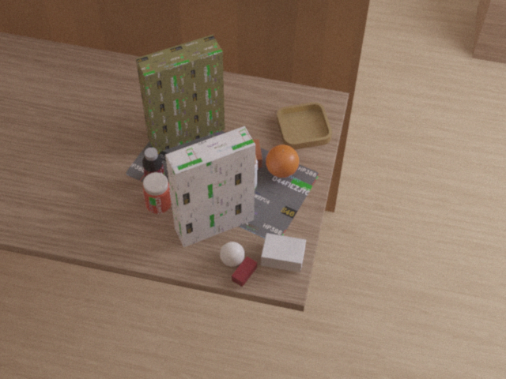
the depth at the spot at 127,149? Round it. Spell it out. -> Two hundred seventeen centimetres
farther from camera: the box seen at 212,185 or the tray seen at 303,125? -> The tray
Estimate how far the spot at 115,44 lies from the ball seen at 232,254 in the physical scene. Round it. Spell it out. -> Ninety-three centimetres
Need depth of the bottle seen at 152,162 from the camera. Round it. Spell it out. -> Two hundred three centimetres
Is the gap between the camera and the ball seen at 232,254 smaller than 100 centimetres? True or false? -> False
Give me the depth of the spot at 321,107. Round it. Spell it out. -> Two hundred twenty-two centimetres
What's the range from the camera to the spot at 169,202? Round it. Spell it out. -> Two hundred five centimetres
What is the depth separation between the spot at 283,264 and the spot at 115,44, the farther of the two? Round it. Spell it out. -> Sixty centimetres
